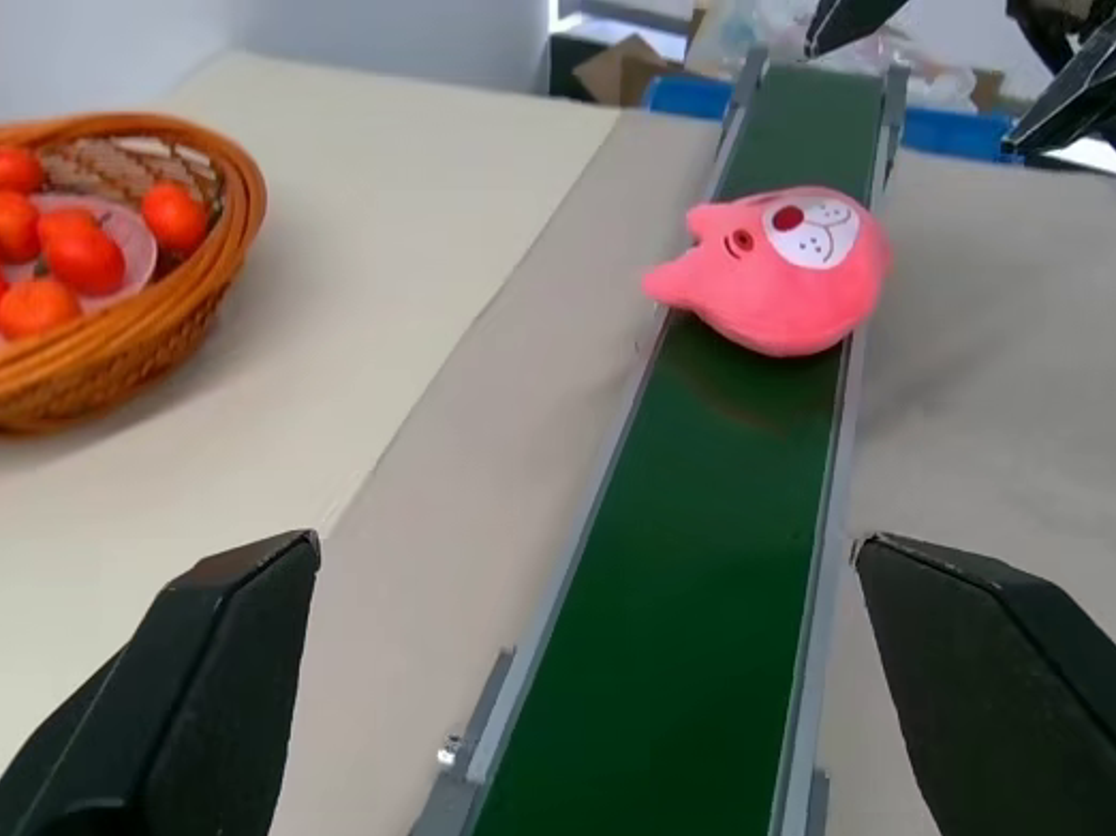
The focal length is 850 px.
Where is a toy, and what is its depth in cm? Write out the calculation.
Position in the image: (783, 268)
Endpoints: (689, 214), (870, 311)
Apparent span = √((870 − 689)² + (311 − 214)²) = 205 px
Actual span ≈ 9.2 cm
Depth = focal length × actual span ÷ apparent span = 850 × 9.2 ÷ 205 = 38.1 cm
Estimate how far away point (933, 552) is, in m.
0.092
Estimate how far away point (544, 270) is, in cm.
52.3
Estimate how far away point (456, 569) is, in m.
0.370
